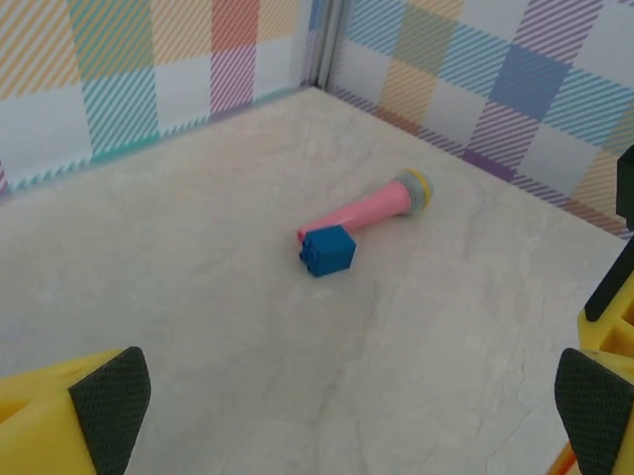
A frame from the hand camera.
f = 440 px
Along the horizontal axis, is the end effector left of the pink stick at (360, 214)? yes
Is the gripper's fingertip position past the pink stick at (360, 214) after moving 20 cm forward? no
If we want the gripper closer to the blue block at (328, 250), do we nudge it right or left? left
